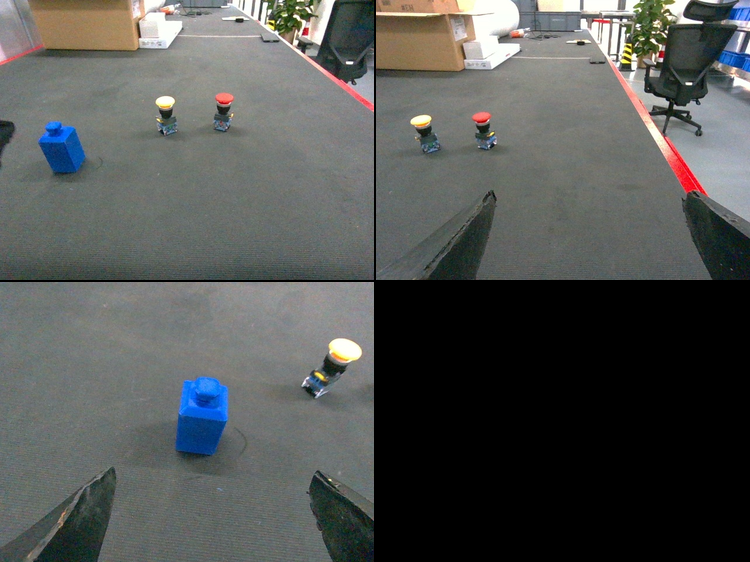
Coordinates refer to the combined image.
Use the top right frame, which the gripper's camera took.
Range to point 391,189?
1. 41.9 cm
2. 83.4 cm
1. 41.9 cm
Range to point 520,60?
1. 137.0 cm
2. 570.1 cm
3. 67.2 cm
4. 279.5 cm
1. 137.0 cm
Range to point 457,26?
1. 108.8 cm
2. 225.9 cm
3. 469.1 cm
1. 108.8 cm
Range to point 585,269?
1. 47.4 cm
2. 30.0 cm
2. 30.0 cm
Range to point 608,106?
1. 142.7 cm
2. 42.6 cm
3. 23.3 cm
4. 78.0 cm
4. 78.0 cm
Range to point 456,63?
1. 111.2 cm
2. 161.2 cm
1. 111.2 cm
